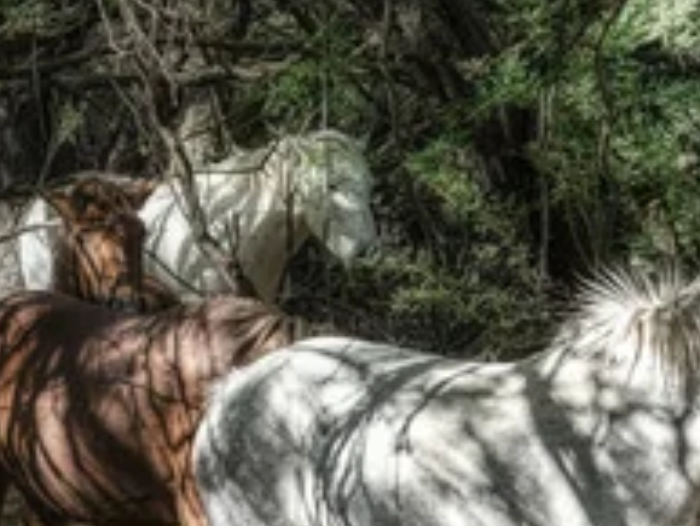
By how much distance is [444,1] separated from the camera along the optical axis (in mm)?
8546

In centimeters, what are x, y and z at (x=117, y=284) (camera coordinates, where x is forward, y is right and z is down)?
(1041, -89, 8)

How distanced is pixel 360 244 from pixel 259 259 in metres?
0.97

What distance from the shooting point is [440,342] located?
10.1m

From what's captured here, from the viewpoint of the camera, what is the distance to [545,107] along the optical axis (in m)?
7.83

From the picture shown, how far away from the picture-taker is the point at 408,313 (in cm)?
978

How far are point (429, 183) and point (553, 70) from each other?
2.55 feet

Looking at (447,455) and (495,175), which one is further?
(495,175)

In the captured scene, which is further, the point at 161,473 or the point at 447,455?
the point at 161,473

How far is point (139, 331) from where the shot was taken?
9028mm

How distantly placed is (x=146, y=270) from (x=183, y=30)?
13.4ft

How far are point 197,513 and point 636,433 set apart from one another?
172 cm

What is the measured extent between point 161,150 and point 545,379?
1618mm

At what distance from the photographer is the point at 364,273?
10.9 m

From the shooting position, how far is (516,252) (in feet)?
28.1

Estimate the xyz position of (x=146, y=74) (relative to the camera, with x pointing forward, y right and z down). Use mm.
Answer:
(7120, -529, -491)

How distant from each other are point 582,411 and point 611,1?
3.92ft

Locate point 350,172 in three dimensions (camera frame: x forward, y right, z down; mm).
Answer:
(10684, 0, -354)

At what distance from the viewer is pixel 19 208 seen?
1302 cm

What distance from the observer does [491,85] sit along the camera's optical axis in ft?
26.1

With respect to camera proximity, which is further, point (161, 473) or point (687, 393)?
point (161, 473)
